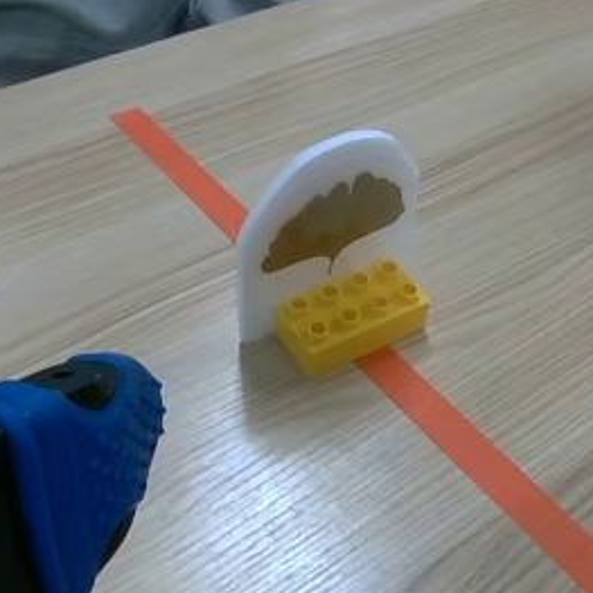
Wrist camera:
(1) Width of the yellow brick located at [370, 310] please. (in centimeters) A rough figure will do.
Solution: Roughly 4cm.
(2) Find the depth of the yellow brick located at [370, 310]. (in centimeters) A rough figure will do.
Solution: Roughly 40cm.
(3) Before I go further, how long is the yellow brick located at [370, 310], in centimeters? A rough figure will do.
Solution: Roughly 7cm.
